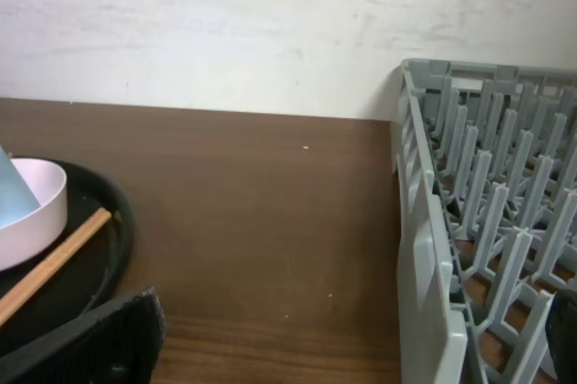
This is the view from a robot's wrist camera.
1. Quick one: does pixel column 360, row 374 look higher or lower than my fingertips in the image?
lower
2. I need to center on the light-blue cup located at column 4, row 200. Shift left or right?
left
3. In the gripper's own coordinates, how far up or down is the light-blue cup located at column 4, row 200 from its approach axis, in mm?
down by 83
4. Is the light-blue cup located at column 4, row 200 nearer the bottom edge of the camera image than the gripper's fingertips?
no
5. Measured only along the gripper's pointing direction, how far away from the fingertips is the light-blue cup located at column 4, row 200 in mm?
191
